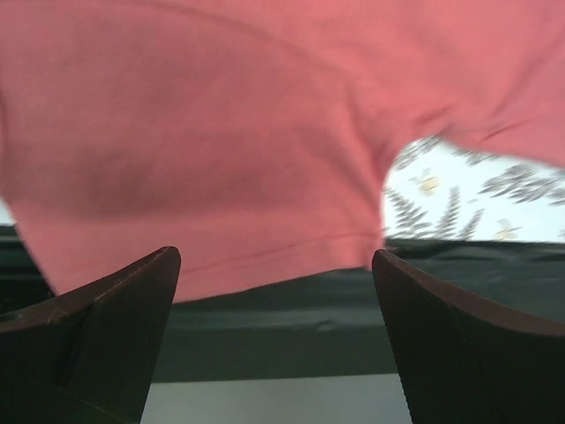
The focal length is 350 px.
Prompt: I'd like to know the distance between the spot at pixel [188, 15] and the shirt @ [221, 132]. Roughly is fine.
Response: My estimate is 52 mm.

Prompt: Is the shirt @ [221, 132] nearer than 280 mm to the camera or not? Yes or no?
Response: yes

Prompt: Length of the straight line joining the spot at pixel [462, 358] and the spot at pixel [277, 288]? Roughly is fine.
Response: 156 mm

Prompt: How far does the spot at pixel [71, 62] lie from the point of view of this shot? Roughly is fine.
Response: 147 mm.

